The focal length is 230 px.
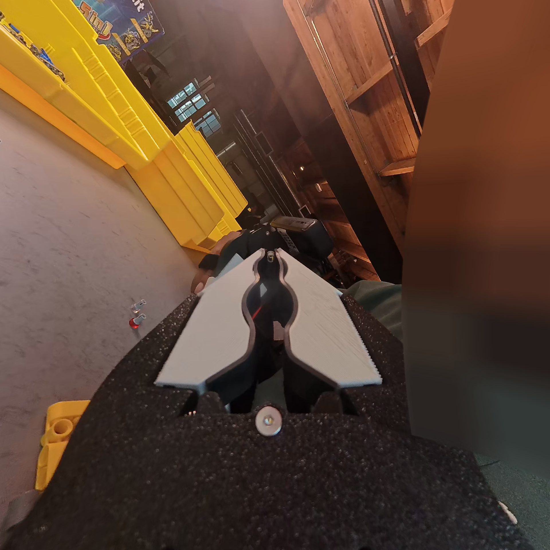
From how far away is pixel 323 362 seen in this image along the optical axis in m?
0.069

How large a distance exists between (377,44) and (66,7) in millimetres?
3848

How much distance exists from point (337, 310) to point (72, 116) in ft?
1.232

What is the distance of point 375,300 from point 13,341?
0.402 m

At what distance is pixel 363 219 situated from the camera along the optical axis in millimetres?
4282

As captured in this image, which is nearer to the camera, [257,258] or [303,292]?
[303,292]

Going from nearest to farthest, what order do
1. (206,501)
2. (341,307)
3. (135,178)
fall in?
1. (206,501)
2. (341,307)
3. (135,178)

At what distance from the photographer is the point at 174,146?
407 mm

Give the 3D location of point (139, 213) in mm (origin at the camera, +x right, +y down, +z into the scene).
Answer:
(-206, -94, 352)

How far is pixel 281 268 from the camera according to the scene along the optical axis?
0.123 m

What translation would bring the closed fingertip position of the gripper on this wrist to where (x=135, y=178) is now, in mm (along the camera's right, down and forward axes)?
(-255, -163, 270)

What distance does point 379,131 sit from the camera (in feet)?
12.295

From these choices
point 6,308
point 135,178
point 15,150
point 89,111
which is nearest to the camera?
point 6,308

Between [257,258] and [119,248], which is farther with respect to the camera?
[119,248]

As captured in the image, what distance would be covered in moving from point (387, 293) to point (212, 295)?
362 millimetres

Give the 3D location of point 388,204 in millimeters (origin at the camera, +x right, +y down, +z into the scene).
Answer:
(2069, -1287, 4204)

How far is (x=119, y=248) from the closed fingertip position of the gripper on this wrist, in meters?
0.186

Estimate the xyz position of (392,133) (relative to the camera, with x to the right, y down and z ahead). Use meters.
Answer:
(1.812, -2.184, 3.573)

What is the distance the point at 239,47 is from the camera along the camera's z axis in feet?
13.055

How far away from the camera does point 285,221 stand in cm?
29.0

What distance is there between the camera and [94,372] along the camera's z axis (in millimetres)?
136

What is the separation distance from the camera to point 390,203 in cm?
419.9

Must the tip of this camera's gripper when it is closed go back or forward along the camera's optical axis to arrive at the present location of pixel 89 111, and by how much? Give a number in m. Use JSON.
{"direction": "forward", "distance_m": 0.123}

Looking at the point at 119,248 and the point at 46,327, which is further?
the point at 119,248

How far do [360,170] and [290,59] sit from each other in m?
2.040

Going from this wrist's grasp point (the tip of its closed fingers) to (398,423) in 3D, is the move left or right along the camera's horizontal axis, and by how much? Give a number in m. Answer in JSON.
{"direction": "right", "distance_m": 0.030}

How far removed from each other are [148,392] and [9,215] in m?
0.183
